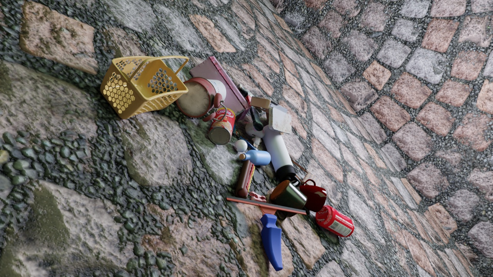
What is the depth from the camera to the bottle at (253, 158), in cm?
111.2
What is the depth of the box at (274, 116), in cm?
124.0
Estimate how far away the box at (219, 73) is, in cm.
120.6
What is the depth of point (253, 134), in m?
1.217
